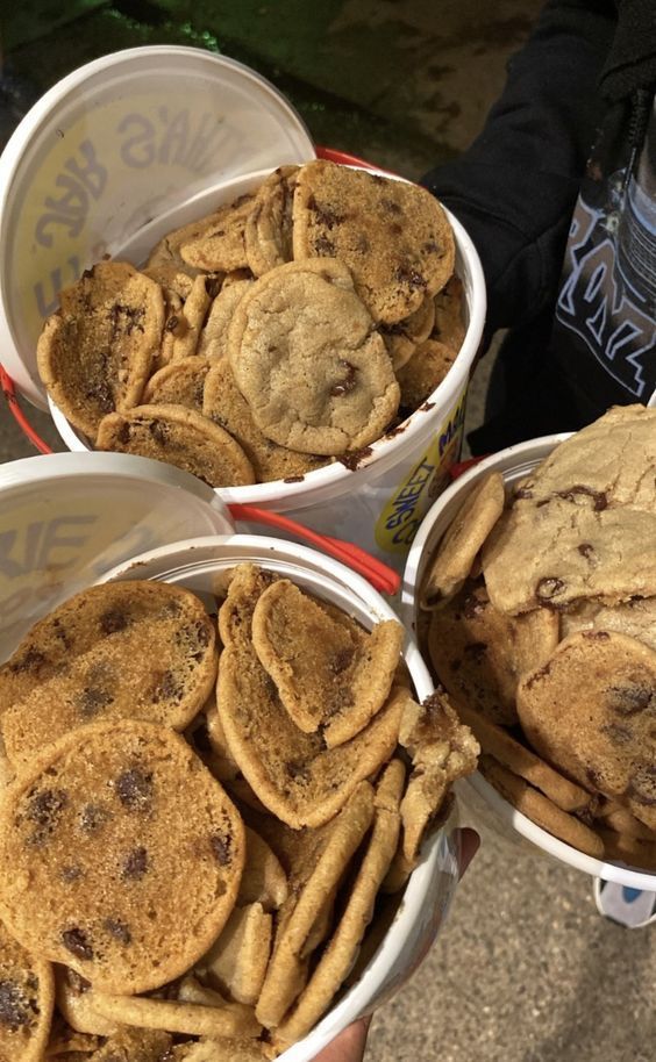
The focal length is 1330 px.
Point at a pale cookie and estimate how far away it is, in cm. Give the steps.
Location: (353, 911)
Edges: (290, 1043), (404, 767)
Size in pixels = √((404 - 290)² + (1043 - 767)²) = 299 px
Real size ≈ 7.8 cm
Depth = focal length × real size / size in pixels = 1330 × 7.8 / 299 = 34.7 cm
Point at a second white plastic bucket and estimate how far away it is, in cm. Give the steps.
Location: (437, 846)
Edges: (247, 535), (410, 971)
Size in pixels = √((410 - 247)² + (971 - 535)²) = 465 px
Real size ≈ 13.8 cm
Depth = focal length × real size / size in pixels = 1330 × 13.8 / 465 = 39.5 cm
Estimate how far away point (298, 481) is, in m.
0.428
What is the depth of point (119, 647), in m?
0.398
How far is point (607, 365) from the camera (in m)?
0.512
